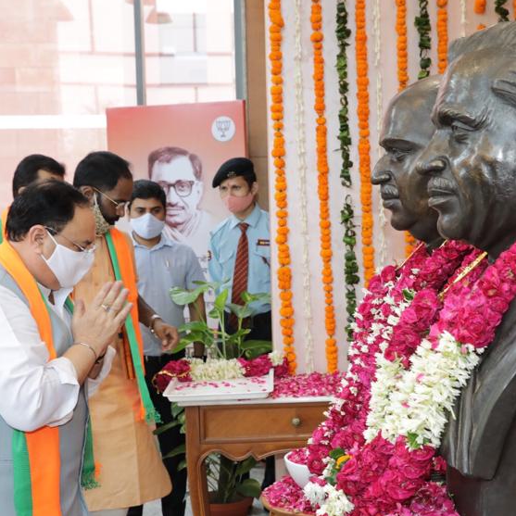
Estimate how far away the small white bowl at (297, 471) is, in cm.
286.9
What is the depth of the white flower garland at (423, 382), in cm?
152.1
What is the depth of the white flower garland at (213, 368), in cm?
390.0
